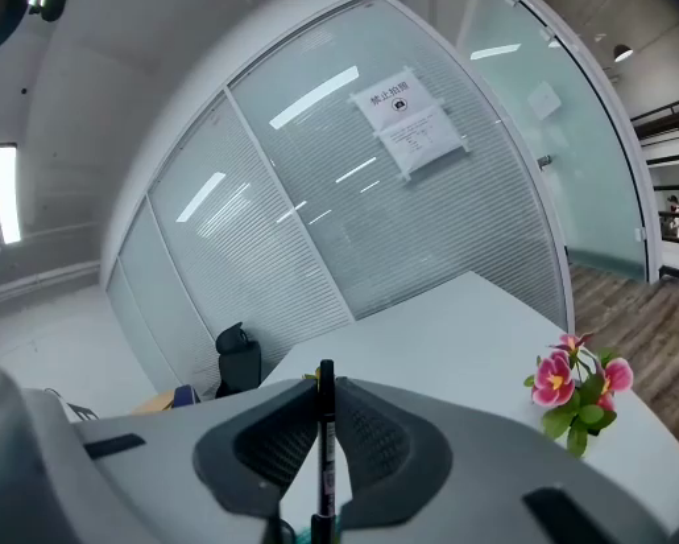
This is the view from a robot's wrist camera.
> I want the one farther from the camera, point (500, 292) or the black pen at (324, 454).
Point (500, 292), it's more distant.
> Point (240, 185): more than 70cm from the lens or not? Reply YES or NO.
YES
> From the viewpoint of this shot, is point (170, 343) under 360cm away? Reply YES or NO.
YES
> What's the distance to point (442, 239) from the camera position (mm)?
Approximately 842mm.
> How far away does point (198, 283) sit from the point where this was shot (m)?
Approximately 1.235m.
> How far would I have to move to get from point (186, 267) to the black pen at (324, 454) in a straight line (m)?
Estimated: 1.609m.
